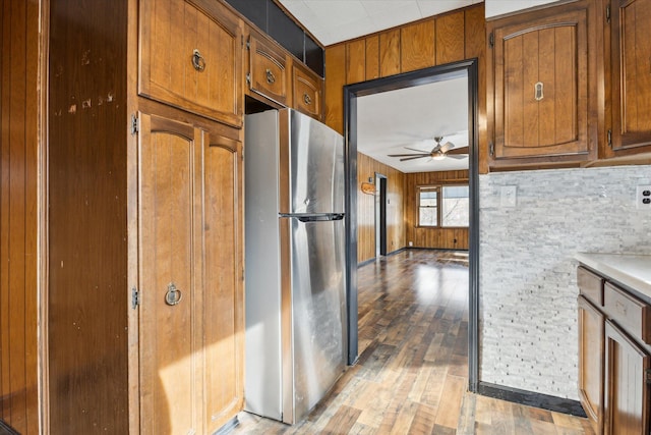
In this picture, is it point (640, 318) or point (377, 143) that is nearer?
point (640, 318)

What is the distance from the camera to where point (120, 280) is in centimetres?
116

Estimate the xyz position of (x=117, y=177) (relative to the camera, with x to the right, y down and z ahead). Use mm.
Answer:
(-747, -142, 1156)

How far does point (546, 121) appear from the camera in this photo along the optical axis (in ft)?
5.41

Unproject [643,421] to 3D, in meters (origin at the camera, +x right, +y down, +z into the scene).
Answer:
(0.99, 0.63, 1.00)

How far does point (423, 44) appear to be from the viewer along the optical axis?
85.0 inches

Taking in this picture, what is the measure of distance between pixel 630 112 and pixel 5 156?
2896 mm

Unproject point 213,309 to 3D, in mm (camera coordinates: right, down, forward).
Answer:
(-531, 433, 1521)

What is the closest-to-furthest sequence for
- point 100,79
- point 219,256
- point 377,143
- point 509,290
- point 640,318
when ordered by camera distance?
point 640,318
point 100,79
point 219,256
point 509,290
point 377,143

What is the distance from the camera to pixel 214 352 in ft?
5.00

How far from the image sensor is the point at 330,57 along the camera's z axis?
252cm

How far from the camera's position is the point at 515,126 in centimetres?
171

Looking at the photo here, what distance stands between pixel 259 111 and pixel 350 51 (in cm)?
89

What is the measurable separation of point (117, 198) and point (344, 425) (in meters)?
1.58

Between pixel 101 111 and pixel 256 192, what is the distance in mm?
771

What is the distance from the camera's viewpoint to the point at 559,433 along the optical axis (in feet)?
5.45

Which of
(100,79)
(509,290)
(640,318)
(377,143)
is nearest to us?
(640,318)

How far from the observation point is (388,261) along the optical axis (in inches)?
297

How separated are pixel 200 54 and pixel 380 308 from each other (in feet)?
10.6

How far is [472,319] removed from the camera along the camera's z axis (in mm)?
2057

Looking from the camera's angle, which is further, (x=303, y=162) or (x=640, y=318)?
(x=303, y=162)

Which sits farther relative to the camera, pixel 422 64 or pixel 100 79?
pixel 422 64

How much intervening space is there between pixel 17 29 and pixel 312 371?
7.37 ft
